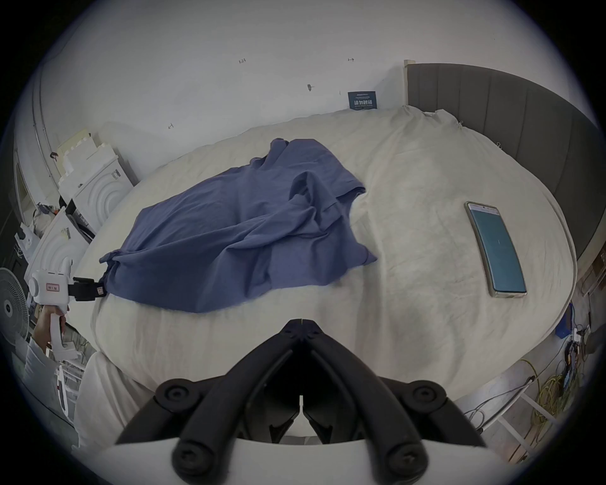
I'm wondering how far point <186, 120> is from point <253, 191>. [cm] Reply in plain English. The distance separating point <253, 191> and point <186, 120> is roughly 113.7 centimetres.
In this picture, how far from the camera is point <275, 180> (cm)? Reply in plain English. The depth of point <275, 180> is 33.5 centimetres.
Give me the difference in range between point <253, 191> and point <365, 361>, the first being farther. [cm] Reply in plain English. The extra depth of point <253, 191> over point <365, 361> is 19.1 centimetres.
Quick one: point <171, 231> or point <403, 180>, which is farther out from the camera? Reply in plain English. Of point <403, 180> and point <171, 231>, the one sitting further away is point <171, 231>.
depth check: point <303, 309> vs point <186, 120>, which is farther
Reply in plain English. As for point <303, 309> and point <186, 120>, the farther away is point <186, 120>.
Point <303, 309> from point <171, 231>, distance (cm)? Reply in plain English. A string stretched from point <303, 309> to point <171, 231> would measure 33.3 centimetres.
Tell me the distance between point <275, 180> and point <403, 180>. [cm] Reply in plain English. The direct distance between point <275, 180> and point <403, 180> works out to 24.1 centimetres.
